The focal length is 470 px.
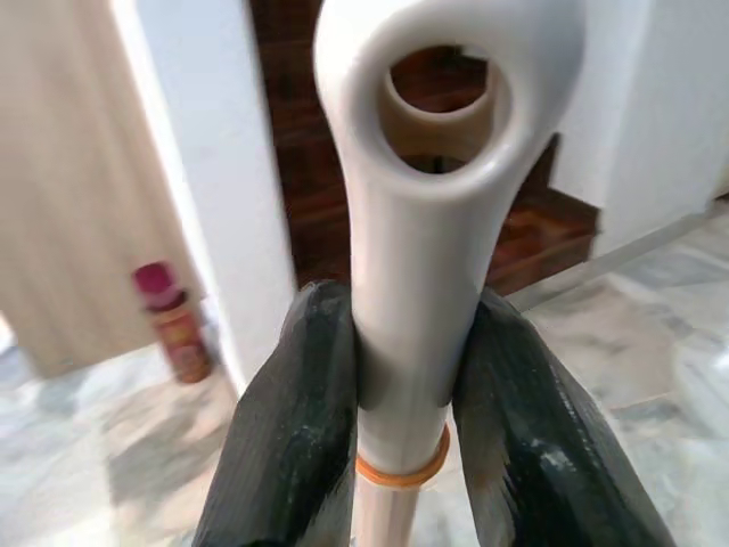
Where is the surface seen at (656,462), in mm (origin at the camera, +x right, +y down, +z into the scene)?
(549, 363, 890)

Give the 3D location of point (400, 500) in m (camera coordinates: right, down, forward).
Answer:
(0.008, 0.060, 0.121)

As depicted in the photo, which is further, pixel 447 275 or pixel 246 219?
pixel 246 219

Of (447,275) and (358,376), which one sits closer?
(447,275)

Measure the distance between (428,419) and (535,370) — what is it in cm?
3.2

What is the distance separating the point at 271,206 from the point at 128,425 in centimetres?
63.1

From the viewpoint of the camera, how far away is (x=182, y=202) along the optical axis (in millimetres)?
832

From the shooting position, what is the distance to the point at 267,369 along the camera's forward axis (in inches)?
2.92

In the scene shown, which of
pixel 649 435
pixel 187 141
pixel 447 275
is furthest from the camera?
pixel 649 435

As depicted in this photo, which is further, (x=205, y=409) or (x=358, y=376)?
(x=205, y=409)

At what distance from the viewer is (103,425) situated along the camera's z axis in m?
1.037

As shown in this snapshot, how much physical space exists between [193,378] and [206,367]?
0.132 ft

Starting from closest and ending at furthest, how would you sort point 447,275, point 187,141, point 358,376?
point 447,275
point 358,376
point 187,141

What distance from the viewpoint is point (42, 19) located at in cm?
83.6

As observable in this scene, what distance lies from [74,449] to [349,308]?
1.166 m

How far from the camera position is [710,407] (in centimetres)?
98.8

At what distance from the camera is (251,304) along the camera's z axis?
860 millimetres

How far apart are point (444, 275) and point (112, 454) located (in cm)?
113.0

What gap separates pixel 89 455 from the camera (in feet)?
3.202

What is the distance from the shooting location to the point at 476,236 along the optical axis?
0.063 meters

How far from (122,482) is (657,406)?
1.115m

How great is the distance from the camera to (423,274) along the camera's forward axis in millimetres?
65

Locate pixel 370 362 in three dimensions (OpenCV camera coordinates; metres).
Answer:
(0.000, 0.016, 0.080)
